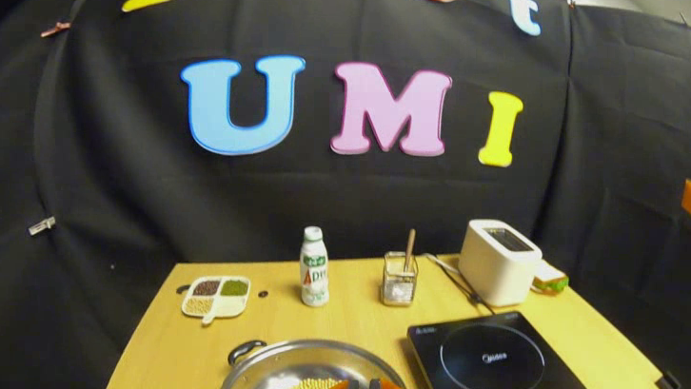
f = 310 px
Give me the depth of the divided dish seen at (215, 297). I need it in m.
0.644 metres.
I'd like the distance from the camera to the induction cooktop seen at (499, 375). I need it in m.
0.365 metres.
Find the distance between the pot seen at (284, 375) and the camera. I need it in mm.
404 millimetres.
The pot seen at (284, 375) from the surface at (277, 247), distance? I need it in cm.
53.2 centimetres.
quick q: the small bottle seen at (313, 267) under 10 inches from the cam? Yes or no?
No.
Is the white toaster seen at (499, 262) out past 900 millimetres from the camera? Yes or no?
No.
